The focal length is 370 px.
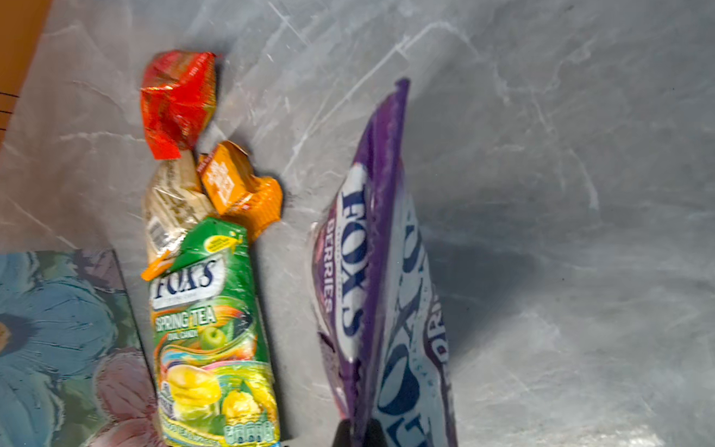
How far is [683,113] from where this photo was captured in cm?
14.3

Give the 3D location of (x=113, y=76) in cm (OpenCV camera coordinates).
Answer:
(-25.6, -14.5, 38.8)

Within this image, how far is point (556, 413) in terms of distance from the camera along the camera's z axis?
0.17m

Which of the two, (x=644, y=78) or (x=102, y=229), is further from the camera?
(x=102, y=229)

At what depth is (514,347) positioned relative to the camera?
0.18 metres

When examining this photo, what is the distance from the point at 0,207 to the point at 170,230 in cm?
53.9

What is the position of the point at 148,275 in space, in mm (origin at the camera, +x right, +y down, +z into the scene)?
(-170, 40, 298)

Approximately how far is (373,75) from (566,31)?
0.326 feet

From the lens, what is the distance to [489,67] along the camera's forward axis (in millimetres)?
182

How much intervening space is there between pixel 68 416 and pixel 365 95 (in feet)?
1.08

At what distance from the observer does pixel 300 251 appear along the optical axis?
0.824 ft

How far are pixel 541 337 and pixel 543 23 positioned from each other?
0.14 m

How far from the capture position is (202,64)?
0.880ft

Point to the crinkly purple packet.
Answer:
(386, 280)

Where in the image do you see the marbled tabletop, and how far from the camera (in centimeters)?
(640,139), 15.0 centimeters

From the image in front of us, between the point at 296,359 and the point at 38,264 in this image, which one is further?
the point at 38,264

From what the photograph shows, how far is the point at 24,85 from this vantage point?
0.53m

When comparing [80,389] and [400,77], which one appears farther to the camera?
[80,389]

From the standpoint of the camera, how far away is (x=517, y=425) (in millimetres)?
176
